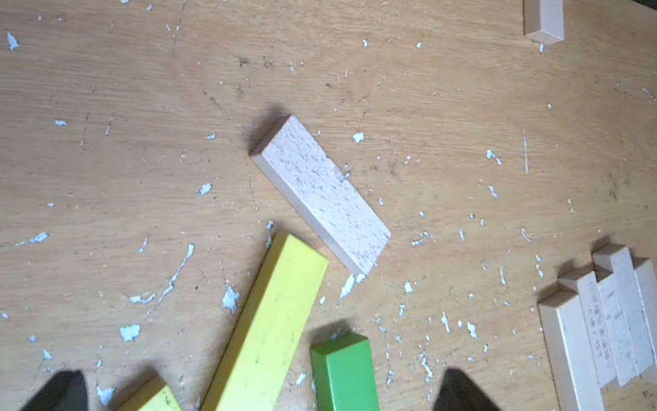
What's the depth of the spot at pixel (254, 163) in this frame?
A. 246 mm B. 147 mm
A.
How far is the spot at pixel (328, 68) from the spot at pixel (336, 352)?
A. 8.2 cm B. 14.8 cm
B.
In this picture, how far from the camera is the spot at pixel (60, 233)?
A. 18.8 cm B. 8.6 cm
A.
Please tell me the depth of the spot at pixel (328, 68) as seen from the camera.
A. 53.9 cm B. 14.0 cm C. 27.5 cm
C.
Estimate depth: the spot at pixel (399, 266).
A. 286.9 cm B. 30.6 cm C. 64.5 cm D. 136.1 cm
B.
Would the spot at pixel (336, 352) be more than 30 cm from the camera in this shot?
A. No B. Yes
A.
